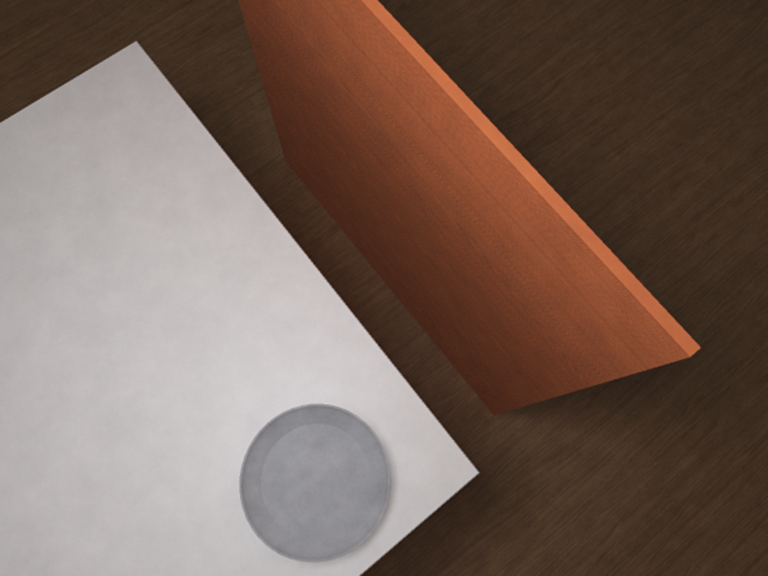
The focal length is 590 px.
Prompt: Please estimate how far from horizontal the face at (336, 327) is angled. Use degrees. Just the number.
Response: 0

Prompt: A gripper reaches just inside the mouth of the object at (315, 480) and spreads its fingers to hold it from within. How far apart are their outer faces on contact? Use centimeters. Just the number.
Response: 26.4

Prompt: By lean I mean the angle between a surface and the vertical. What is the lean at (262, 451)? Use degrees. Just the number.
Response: 65

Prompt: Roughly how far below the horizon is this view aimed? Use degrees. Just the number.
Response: 74

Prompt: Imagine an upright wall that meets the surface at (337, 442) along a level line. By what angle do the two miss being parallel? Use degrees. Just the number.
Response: 90

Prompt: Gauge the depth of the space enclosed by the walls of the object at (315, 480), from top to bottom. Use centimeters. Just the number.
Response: 1.8

